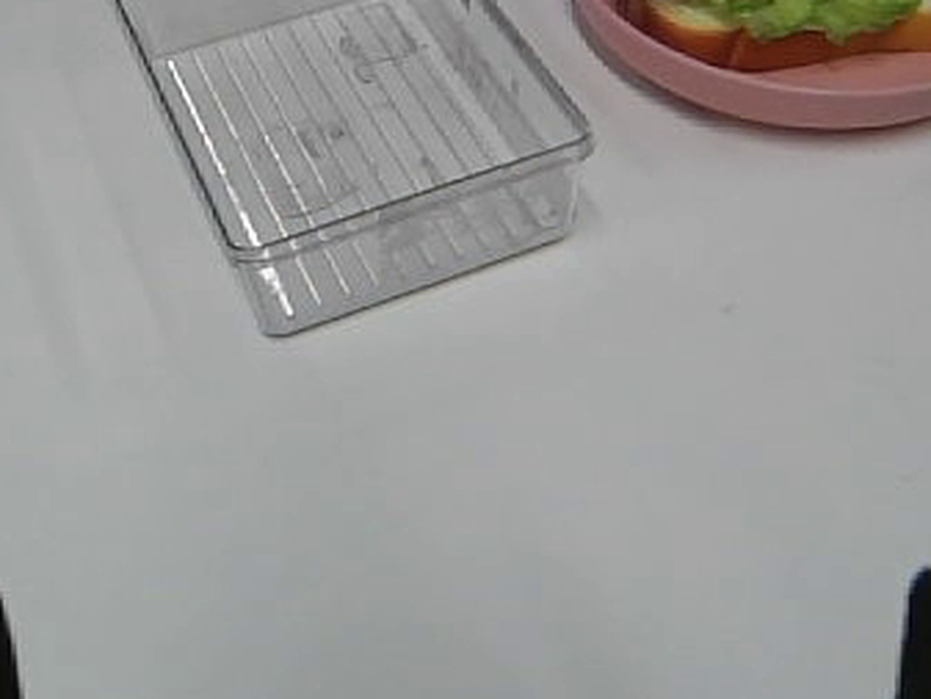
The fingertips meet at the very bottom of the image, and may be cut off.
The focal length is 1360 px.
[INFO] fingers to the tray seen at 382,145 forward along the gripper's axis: 17 inches.
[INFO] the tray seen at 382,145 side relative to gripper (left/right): Left.
